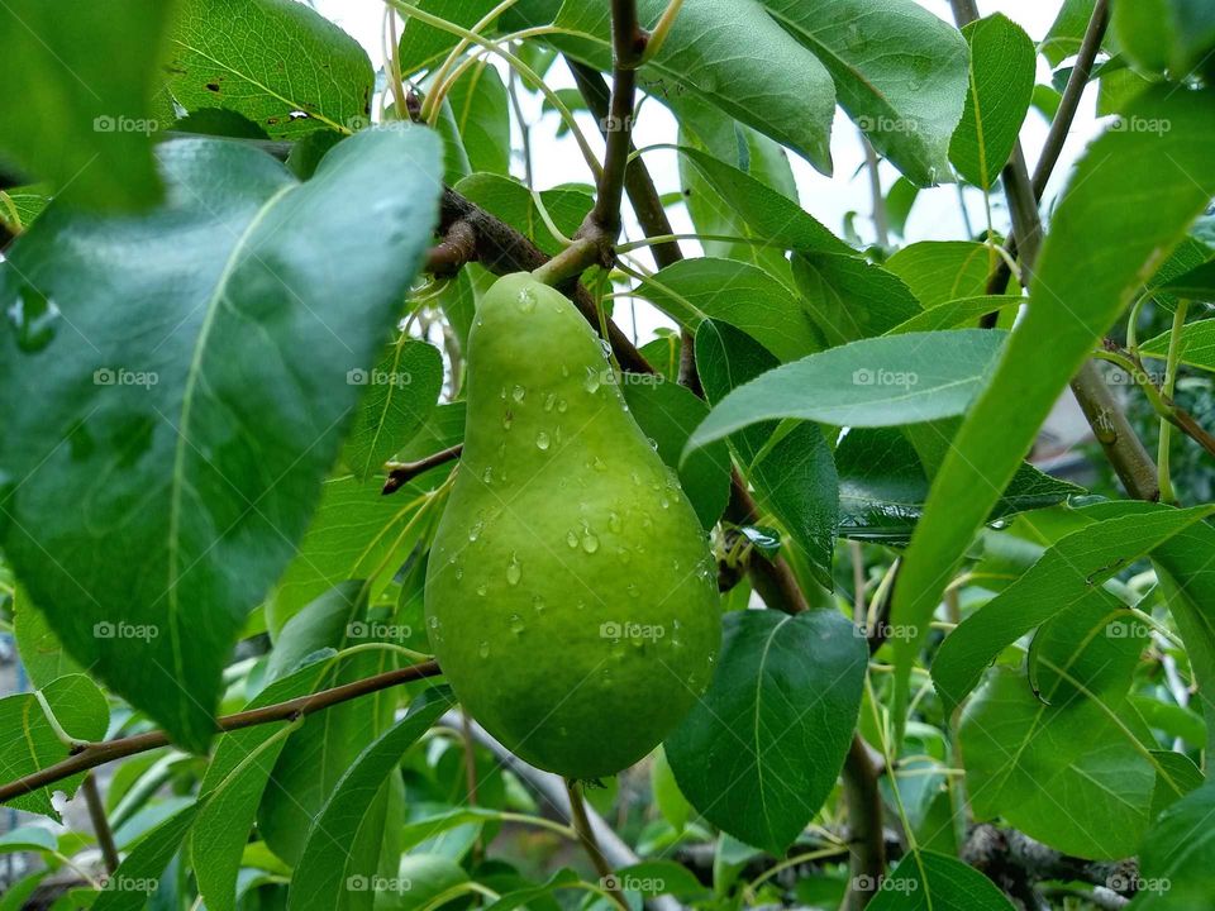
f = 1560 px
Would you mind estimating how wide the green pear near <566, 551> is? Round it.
~6 centimeters
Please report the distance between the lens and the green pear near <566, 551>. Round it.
~30 centimeters
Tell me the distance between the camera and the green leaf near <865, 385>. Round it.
~26 centimeters
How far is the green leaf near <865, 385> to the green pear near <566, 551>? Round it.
~7 centimeters
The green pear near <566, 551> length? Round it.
~10 centimeters
